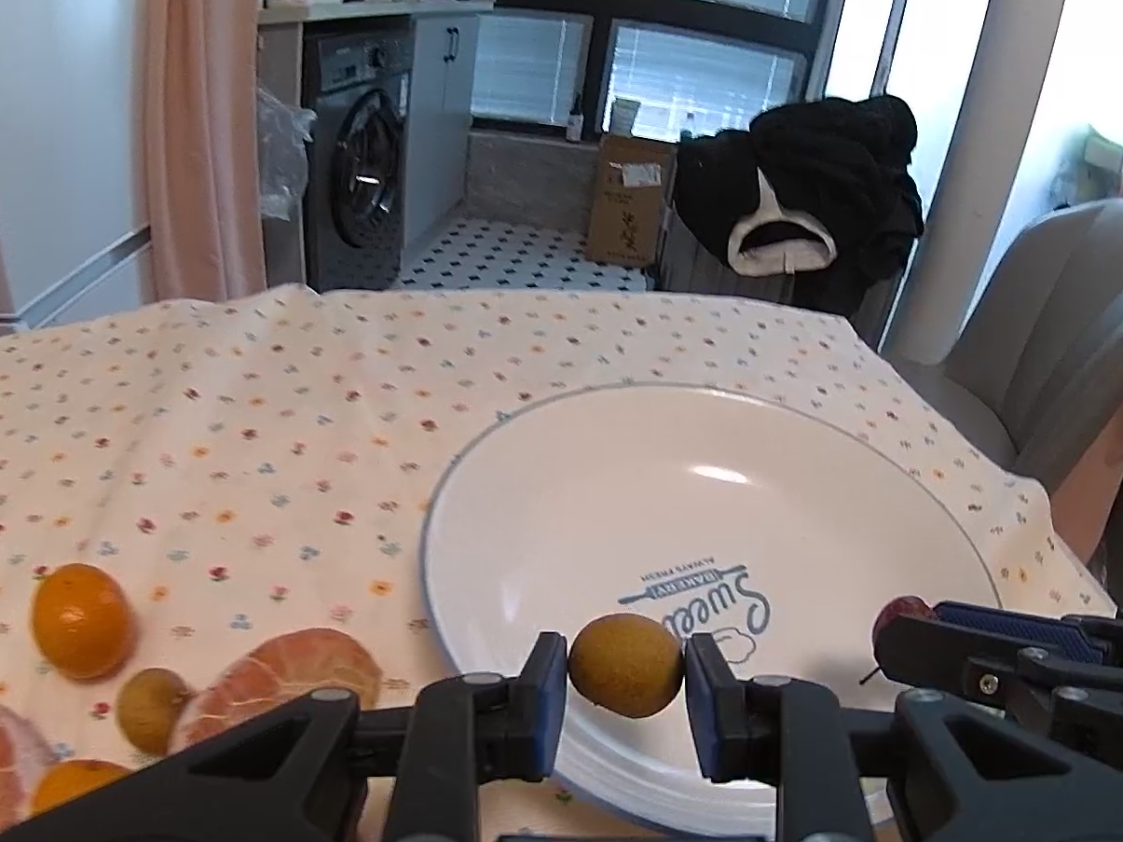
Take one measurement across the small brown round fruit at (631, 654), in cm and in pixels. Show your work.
Actual span ≈ 2.2 cm
Edges: (607, 710), (648, 617)
Span in the image = √((648 − 607)² + (710 − 617)²) = 102 px
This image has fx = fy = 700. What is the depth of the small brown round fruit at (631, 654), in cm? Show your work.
Depth = focal length × actual span / span in the image = 700 × 2.2 / 102 = 15.1 cm
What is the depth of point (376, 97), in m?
1.51
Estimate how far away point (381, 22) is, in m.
1.39
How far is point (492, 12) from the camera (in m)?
2.17
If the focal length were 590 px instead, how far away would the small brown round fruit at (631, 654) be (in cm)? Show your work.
Depth = focal length × actual span / span in the image = 590 × 2.2 / 102 = 12.7 cm
